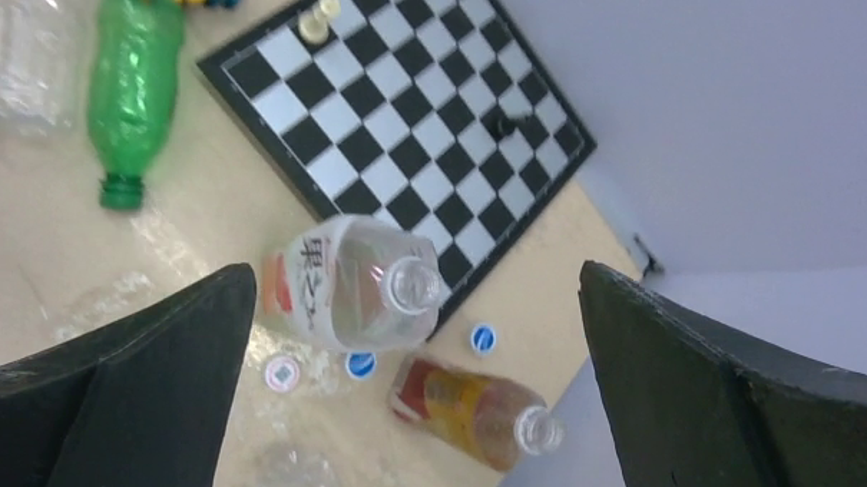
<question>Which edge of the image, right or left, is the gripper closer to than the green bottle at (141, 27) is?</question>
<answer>Right</answer>
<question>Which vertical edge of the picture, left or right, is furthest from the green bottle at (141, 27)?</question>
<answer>Right</answer>
